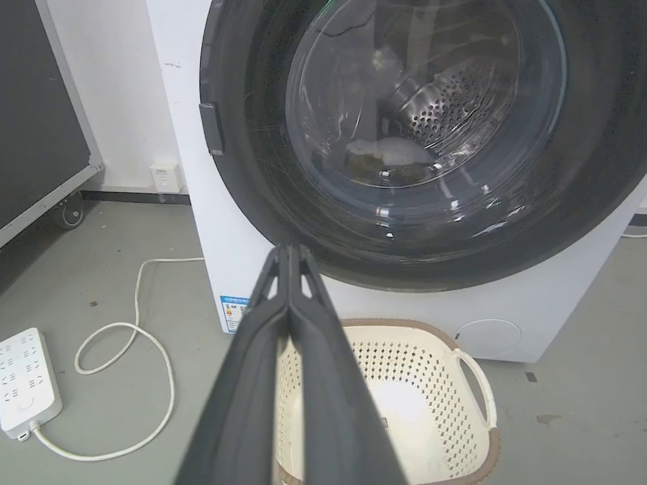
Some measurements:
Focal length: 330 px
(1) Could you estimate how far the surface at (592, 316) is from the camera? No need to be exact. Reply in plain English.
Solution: Maybe 31 inches.
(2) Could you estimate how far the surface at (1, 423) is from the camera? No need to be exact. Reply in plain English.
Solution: Maybe 20 inches.
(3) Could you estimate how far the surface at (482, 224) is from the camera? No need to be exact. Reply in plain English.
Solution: Maybe 17 inches.
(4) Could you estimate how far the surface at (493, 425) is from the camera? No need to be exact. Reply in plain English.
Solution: Maybe 17 inches.
